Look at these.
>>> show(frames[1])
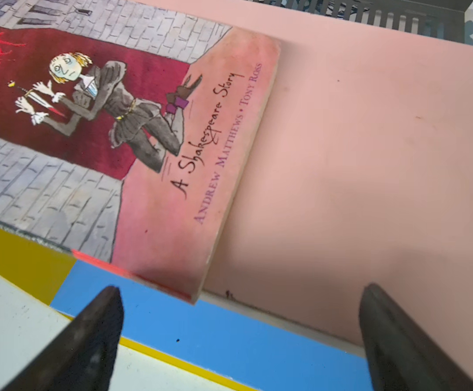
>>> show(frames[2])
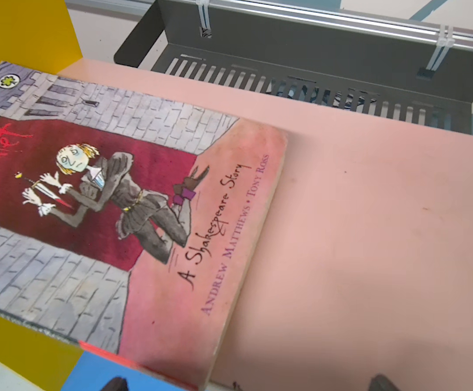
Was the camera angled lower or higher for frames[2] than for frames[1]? higher
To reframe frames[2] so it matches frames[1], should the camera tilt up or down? down
